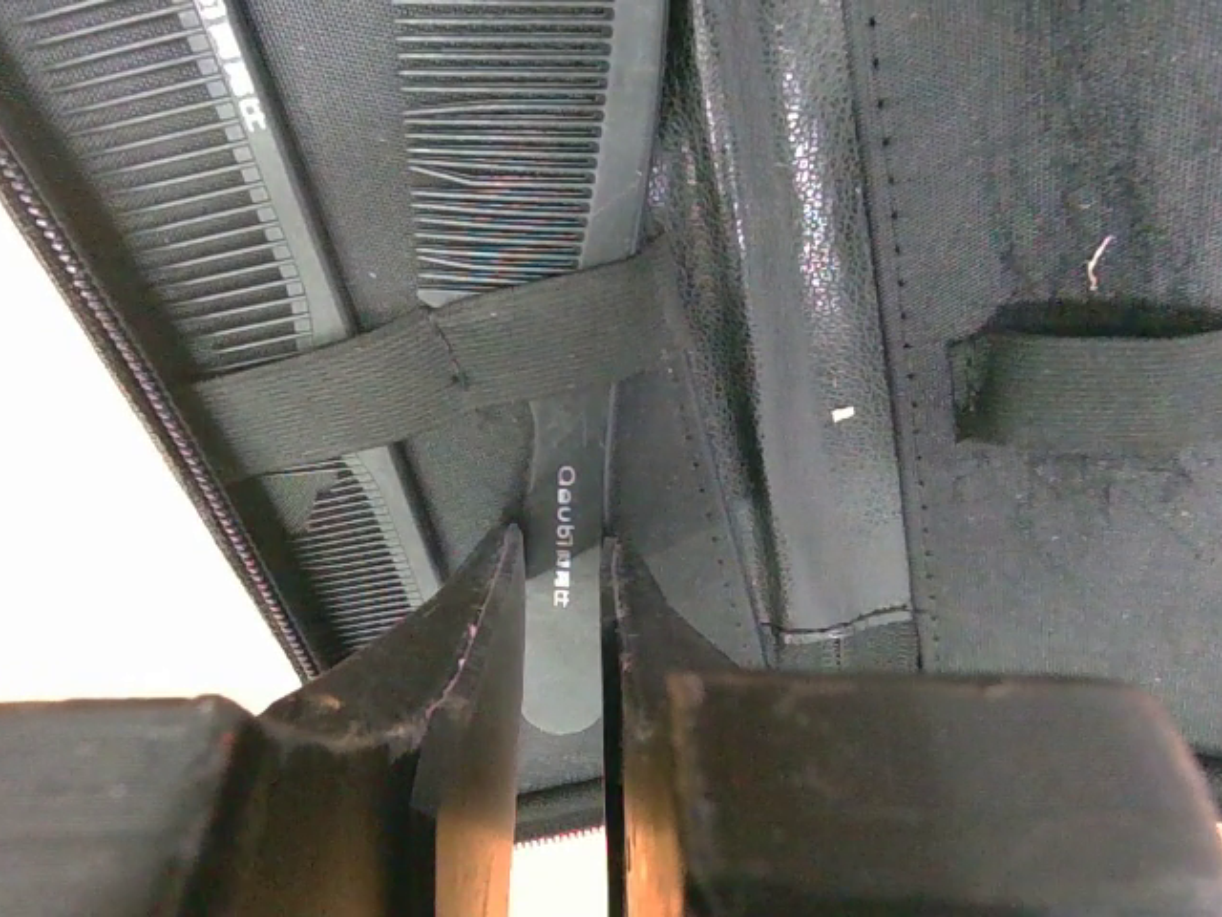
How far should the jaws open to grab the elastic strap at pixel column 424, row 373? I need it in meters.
around 0.018 meters
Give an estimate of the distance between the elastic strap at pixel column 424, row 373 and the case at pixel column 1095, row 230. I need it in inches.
around 3.9 inches
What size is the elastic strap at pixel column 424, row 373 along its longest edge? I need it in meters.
around 0.074 meters
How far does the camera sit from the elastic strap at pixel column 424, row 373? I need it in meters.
around 0.129 meters
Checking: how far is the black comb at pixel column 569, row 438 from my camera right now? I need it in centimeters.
around 13.7 centimeters
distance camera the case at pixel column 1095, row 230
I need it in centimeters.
around 11.1 centimeters
